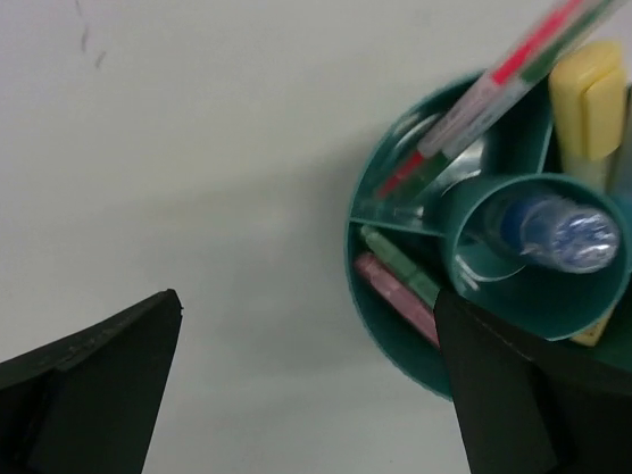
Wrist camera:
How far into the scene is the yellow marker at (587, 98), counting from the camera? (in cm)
15.6
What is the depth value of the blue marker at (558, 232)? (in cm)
13.2
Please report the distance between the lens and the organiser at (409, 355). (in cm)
21.1
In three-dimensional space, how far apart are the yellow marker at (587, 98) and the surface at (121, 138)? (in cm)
28.0
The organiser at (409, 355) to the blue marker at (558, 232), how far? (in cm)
10.2
